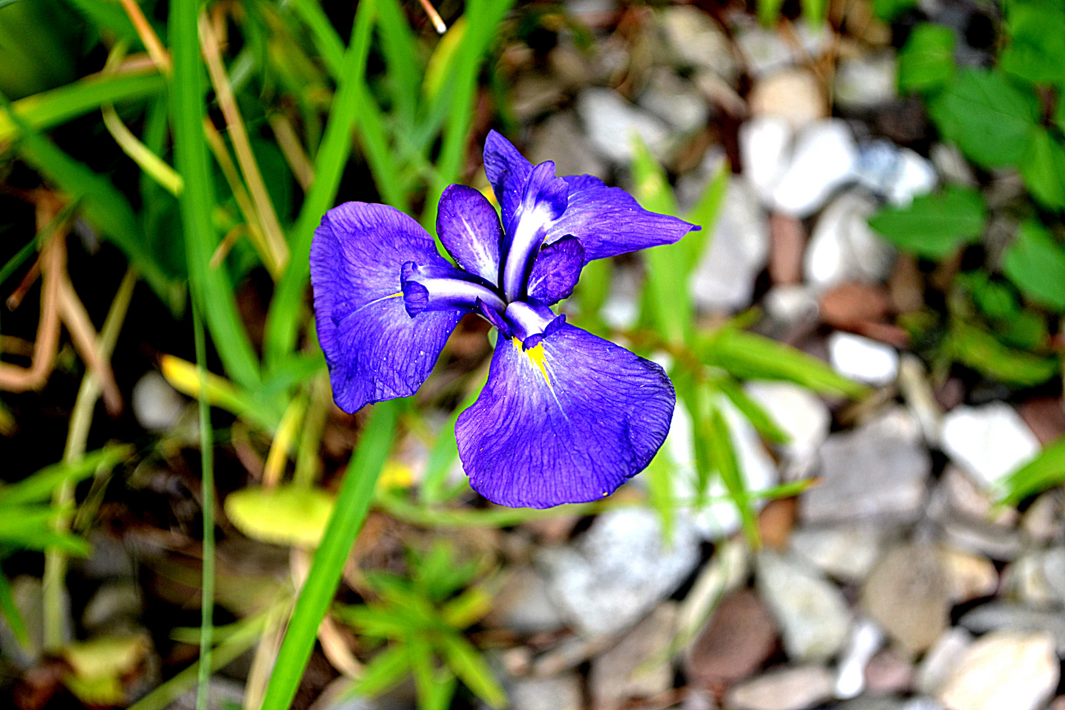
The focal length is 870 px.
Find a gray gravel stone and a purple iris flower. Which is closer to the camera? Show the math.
Gray gravel stone: at (618, 570), depth: about 37.5 cm
Purple iris flower: at (513, 284), depth: about 21.6 cm
Comparison: 21.6 < 37.5
Closer: purple iris flower
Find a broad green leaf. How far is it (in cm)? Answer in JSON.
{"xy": [934, 223], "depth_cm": 34.5}
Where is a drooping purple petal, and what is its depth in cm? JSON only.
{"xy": [563, 421], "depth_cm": 19.9}
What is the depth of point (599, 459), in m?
0.193
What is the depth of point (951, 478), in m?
0.392
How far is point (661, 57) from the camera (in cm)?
41.6
